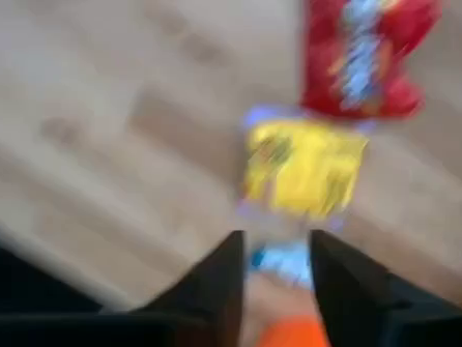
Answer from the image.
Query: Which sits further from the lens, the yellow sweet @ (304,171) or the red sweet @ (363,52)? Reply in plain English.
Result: Of the red sweet @ (363,52) and the yellow sweet @ (304,171), the more remote from the camera is the yellow sweet.
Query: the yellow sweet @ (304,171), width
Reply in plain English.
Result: A grasp on the yellow sweet @ (304,171) requires a jaw opening of about 75 millimeters.
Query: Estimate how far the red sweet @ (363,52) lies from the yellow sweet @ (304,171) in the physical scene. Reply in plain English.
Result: distance from the yellow sweet @ (304,171) to the red sweet @ (363,52) is roughly 82 millimeters
